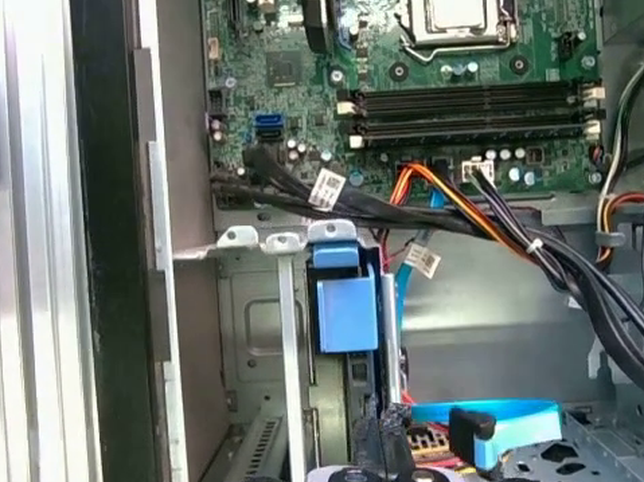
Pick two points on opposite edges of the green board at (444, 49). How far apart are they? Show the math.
Physical span: about 24.4 cm
Opposite edges: (207, 49), (597, 49)
Span in pixels = 597 - 207 = 390 px
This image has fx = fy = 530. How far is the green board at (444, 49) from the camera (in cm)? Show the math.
Distance from the camera = focal length * physical span / span in pixels = 530 * 24.4 / 390 = 33.2 cm
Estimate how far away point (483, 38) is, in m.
0.327
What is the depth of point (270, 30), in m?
0.332
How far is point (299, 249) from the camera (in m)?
0.193
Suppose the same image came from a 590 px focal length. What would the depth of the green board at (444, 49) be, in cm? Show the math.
Distance from the camera = focal length * physical span / span in pixels = 590 * 24.4 / 390 = 36.9 cm
